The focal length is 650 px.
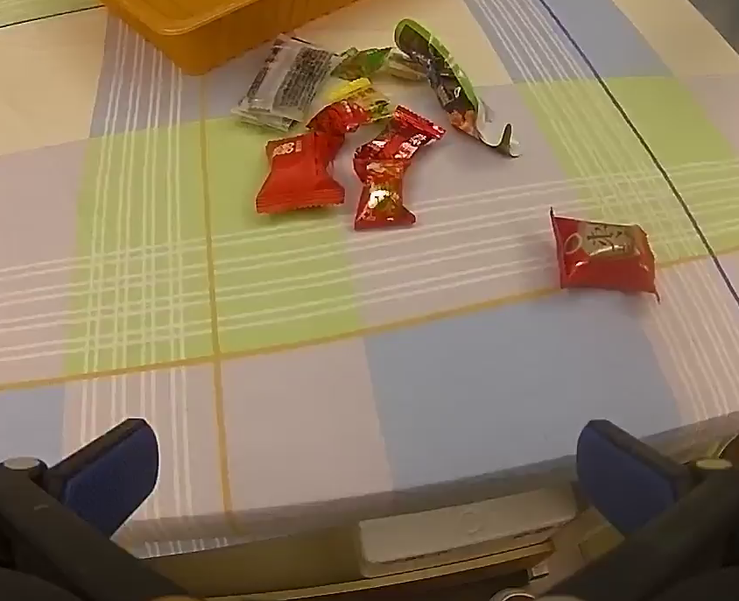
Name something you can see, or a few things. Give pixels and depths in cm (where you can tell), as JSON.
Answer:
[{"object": "long green packet", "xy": [445, 81], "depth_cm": 39.9}, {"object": "small yellow-green sweet", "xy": [362, 95], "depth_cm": 40.7}, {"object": "orange plastic tray", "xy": [174, 21]}, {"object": "grey-and-black packet", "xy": [289, 78], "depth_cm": 39.7}]

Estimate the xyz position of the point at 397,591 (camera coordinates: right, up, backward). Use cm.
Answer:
(3.5, -37.4, -77.8)

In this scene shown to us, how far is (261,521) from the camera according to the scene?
0.269m

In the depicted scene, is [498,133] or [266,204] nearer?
[266,204]

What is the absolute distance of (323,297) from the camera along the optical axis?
0.332 metres

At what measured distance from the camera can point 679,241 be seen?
1.206 ft

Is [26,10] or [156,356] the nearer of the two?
[156,356]

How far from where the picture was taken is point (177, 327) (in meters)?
0.316

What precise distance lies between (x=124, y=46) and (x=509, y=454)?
39.6cm

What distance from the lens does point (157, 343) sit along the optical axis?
310 mm

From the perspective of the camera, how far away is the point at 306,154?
1.157 feet

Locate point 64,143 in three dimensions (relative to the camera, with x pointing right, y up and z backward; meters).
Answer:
(-0.200, 0.101, -0.386)

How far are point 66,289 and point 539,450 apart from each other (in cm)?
25.4

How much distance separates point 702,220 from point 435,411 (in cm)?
22.3

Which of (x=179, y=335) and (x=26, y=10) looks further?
(x=26, y=10)

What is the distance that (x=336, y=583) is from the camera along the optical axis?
76.0 centimetres

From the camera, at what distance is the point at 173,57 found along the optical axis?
412 millimetres

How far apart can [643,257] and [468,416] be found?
0.128 metres
